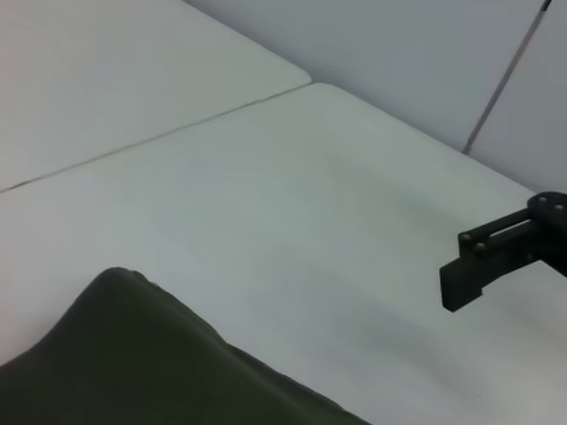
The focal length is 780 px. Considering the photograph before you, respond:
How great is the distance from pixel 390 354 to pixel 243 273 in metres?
0.103

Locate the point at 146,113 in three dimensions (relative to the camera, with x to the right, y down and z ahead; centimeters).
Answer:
(-11.2, -8.2, 64.0)

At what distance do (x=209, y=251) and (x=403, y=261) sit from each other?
16.0 cm

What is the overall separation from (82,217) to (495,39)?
0.479m

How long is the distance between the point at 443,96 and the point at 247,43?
0.736 feet

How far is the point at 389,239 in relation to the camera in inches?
23.89

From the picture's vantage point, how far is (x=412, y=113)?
84.9cm

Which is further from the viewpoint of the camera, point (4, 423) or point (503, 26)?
point (503, 26)

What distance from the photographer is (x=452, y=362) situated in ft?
1.634

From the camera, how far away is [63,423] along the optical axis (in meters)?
0.349

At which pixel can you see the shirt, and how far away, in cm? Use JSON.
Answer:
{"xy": [131, 421], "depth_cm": 36.4}

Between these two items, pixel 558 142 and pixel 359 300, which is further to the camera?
pixel 558 142

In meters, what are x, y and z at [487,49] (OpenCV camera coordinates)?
(0.202, -0.162, 0.788)

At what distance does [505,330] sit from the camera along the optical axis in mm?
556

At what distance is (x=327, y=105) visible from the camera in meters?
0.804

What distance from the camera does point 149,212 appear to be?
516 mm

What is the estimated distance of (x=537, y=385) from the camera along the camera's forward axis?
0.512m
